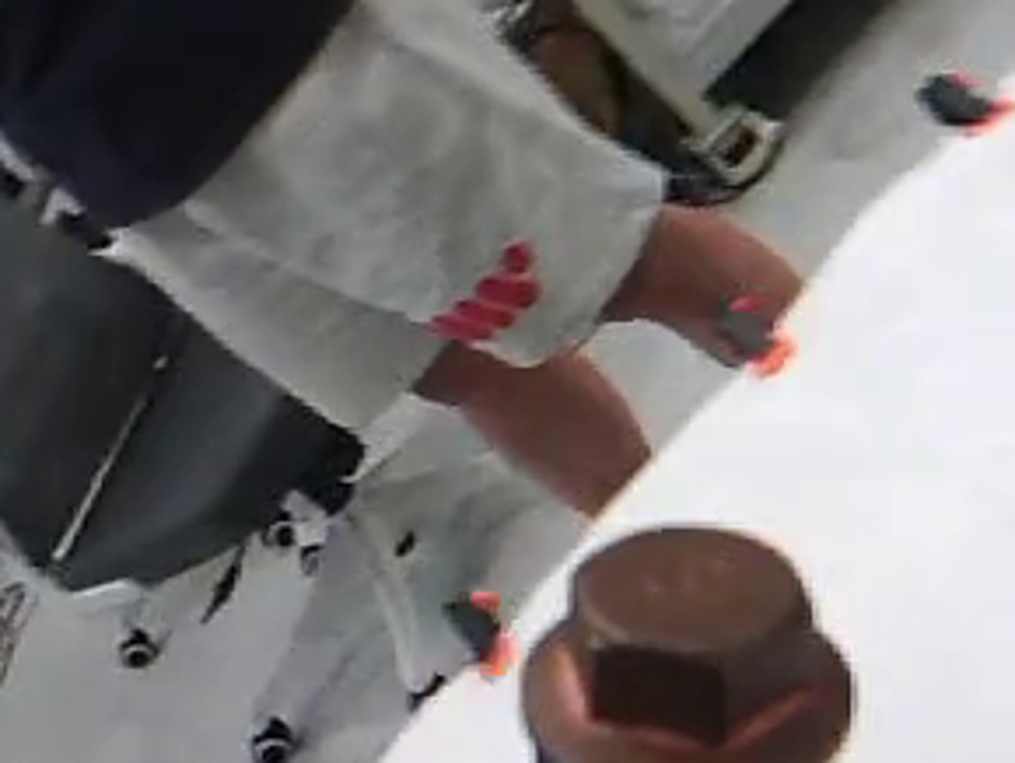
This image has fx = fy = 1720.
How much is the width of the coppery bolt at (x=691, y=621)?
14 mm

Let me know the depth of the coppery bolt at (x=691, y=621).
97 mm

